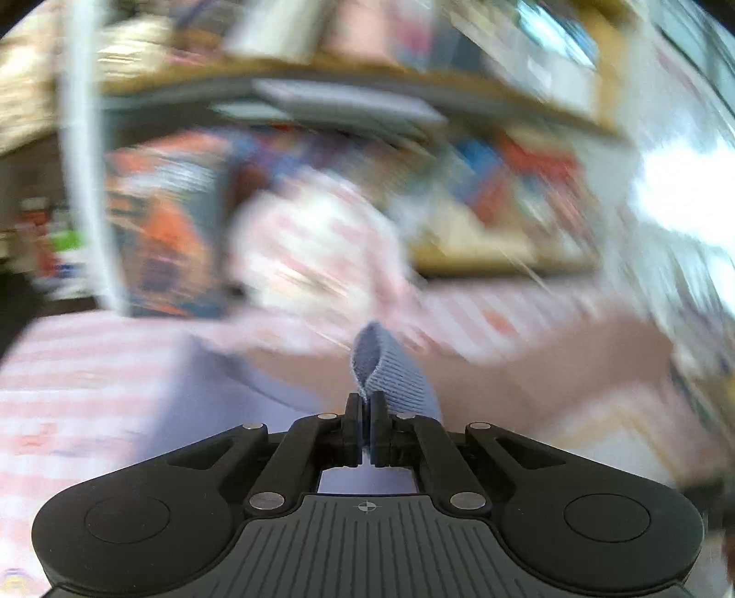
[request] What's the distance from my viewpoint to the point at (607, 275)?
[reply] 62.2 cm.
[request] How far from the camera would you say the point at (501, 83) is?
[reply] 39.3 cm.
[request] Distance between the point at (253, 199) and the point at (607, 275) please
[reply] 71.9 cm.
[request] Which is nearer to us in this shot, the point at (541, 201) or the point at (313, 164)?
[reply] The point at (313, 164).
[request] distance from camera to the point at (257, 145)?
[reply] 44.8 cm.
